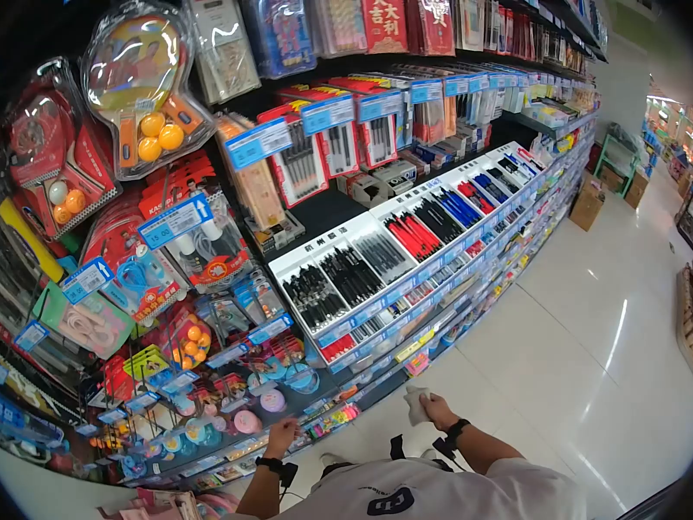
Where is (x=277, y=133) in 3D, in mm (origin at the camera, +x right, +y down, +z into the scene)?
(-84, -155, 291)

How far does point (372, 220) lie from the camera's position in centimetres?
69.8

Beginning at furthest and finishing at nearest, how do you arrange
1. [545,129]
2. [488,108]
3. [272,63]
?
[545,129], [488,108], [272,63]

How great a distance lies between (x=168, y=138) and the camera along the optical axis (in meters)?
0.29

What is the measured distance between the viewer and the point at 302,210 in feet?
2.71

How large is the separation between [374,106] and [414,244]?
1.247ft

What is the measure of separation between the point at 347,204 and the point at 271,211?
0.44 metres

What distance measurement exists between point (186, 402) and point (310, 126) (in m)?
0.96

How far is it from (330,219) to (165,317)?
570mm

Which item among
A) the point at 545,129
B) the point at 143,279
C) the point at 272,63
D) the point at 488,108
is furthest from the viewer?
the point at 545,129

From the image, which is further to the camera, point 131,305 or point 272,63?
point 131,305

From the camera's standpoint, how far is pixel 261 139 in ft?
0.94

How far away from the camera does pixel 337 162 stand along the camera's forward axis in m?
0.55

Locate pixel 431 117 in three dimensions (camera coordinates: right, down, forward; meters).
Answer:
(0.219, -0.361, 0.581)

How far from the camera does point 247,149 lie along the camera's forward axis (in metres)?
0.28

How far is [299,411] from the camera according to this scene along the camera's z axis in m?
0.86

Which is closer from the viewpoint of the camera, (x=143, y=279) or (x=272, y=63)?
(x=272, y=63)

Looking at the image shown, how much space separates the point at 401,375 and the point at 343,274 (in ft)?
3.29

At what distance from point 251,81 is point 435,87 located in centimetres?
31.7

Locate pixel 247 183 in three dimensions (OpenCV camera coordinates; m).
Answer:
(-0.172, -0.133, 0.430)

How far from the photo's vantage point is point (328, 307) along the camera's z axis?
585 mm

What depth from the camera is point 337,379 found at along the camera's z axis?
35.60 inches
